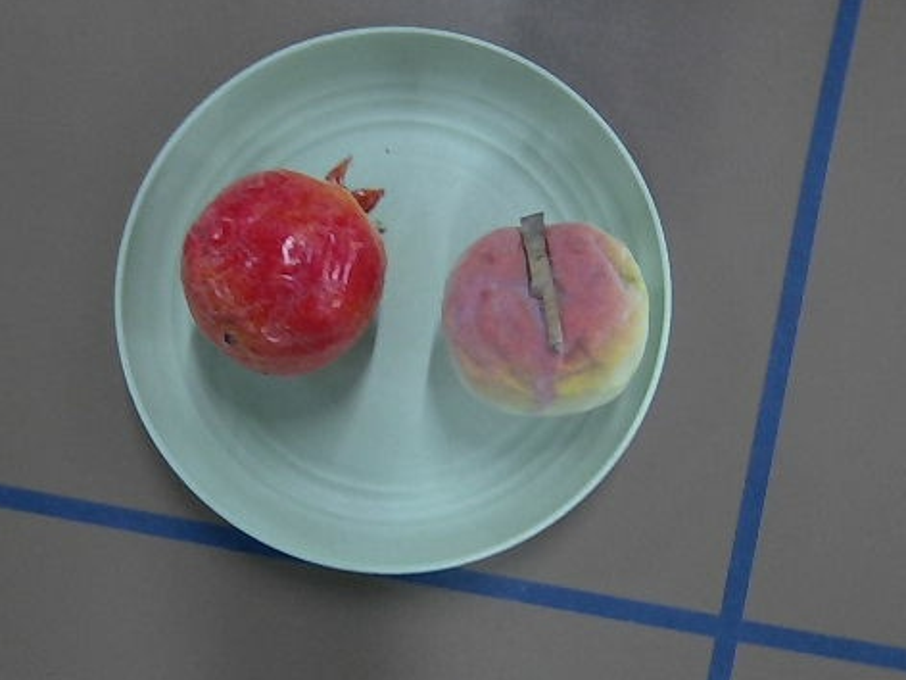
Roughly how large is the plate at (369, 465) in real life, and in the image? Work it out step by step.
True size ~ 23.0 cm
Edge pixels: (116, 300), (670, 300)
Size in the image = 670 - 116 = 554 px
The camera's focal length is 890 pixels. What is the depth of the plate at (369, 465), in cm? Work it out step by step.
Distance from the camera = focal length * true size / size in the image = 890 * 23.0 / 554 = 36.9 cm
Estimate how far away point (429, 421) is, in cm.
39.0
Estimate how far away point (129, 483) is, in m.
0.393
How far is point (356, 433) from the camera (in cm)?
38.8
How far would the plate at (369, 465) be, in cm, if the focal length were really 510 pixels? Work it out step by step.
Distance from the camera = focal length * true size / size in the image = 510 * 23.0 / 554 = 21.2 cm
